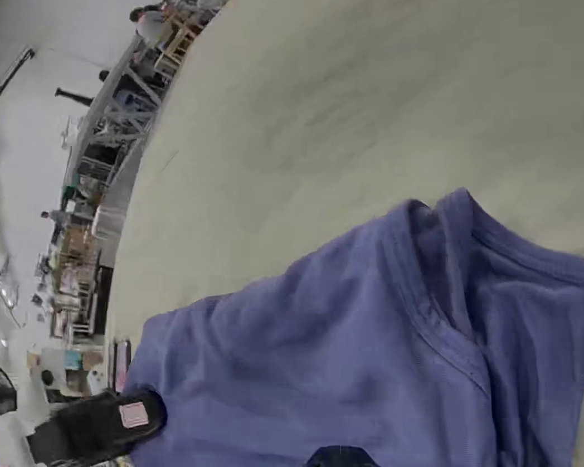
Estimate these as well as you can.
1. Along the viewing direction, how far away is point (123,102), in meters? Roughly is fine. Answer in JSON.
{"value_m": 5.18}
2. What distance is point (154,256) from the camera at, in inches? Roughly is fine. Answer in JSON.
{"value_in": 22}
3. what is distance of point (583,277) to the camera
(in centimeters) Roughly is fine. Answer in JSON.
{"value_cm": 10}
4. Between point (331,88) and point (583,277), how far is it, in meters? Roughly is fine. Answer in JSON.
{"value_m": 0.27}
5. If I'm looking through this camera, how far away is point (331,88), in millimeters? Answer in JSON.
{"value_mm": 296}
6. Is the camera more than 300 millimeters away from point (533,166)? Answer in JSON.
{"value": false}
